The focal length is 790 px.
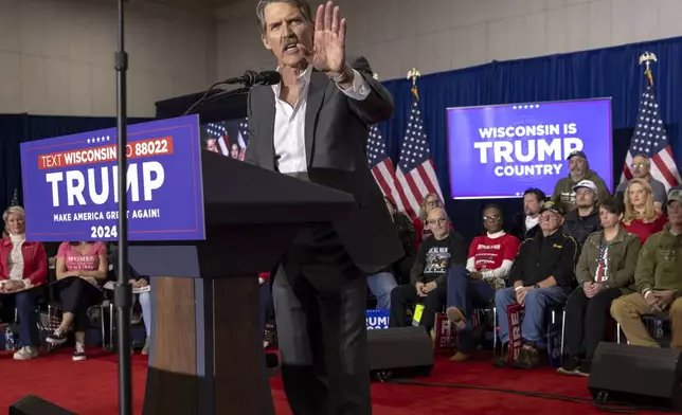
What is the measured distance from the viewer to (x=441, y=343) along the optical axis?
609 centimetres

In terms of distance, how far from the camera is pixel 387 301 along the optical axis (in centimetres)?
658

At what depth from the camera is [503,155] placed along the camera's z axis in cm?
786

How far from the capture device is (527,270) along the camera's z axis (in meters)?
5.77

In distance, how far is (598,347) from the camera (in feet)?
12.9

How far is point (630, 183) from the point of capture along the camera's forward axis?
581cm

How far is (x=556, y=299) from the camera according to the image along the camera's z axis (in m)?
5.53

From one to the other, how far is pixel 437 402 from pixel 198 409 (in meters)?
2.58

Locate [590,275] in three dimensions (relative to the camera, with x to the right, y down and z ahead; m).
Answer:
(1.70, 0.47, 5.37)

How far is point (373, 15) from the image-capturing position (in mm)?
10180

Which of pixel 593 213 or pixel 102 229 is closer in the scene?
pixel 102 229

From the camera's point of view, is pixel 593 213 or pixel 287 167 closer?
pixel 287 167

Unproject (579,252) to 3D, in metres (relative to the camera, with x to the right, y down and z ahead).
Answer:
(1.71, 0.32, 5.66)

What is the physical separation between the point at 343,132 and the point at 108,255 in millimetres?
5828

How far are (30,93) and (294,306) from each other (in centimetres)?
946

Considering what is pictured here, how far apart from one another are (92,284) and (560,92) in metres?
4.96

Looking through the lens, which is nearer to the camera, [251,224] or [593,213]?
[251,224]

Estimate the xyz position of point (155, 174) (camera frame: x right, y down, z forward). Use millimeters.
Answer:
(-378, -68, 1604)

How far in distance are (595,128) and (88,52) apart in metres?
7.05

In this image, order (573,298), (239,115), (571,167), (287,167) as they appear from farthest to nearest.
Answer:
(239,115) → (571,167) → (573,298) → (287,167)

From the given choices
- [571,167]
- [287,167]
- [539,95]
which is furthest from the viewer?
[539,95]

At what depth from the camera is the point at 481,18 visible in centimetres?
904

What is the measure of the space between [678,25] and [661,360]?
4723 millimetres
